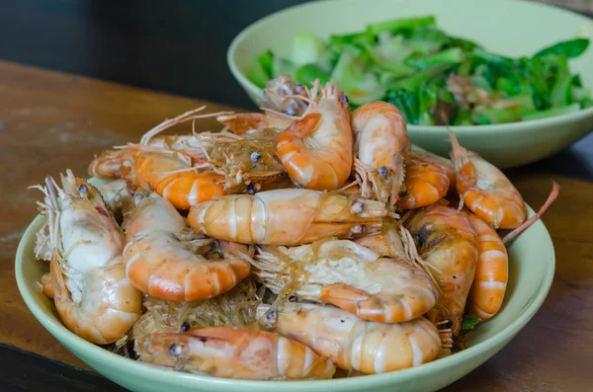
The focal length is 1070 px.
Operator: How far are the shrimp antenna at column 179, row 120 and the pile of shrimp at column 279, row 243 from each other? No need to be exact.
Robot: 5 in
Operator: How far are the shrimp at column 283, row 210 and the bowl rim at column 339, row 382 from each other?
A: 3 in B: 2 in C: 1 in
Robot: A
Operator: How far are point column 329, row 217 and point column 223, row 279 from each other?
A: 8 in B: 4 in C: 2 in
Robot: C
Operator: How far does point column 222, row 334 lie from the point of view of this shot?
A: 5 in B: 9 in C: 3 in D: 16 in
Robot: D
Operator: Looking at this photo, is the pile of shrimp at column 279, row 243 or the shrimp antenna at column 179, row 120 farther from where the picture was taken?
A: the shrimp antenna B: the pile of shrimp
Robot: A
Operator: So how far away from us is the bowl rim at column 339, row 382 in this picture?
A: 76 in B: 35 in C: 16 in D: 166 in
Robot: C
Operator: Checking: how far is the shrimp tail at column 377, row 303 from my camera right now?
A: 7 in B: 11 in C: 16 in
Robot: C
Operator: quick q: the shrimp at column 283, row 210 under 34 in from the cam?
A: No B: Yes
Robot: B
